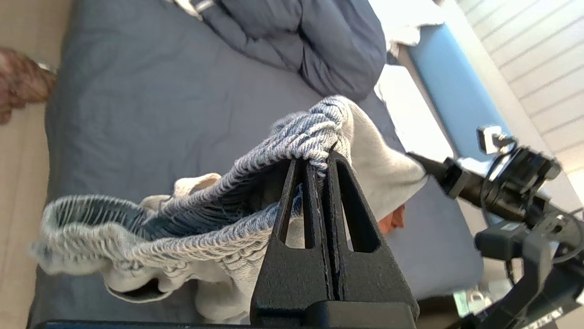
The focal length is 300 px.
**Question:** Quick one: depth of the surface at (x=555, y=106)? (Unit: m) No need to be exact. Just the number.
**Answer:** 1.32

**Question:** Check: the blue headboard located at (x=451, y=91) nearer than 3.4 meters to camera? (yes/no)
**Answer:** Yes.

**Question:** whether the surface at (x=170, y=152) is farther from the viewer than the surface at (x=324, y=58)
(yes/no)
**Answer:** No.

